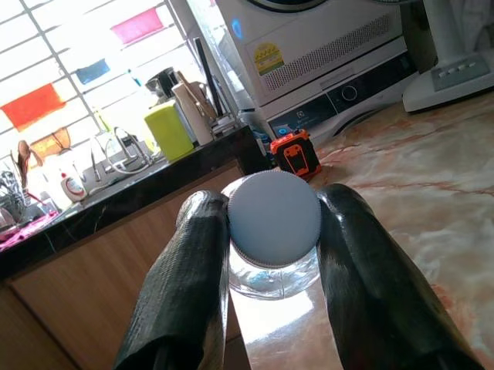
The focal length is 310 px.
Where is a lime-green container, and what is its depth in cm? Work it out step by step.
Location: (164, 122)
Edge pixels: (154, 137), (182, 125)
Apparent size = √((182 - 154)² + (137 - 125)²) = 30 px
Real size ≈ 11.0 cm
Distance from the camera = focal length · real size / apparent size = 310 · 11.0 / 30 = 113.7 cm
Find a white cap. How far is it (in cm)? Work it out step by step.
Location: (273, 206)
Edge pixels: (273, 171), (276, 266)
Apparent size = √((276 - 273)² + (266 - 171)²) = 95 px
Real size ≈ 2.8 cm
Distance from the camera = focal length · real size / apparent size = 310 · 2.8 / 95 = 9.1 cm
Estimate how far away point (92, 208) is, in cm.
106.6
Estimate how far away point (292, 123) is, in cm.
101.0
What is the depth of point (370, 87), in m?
1.005
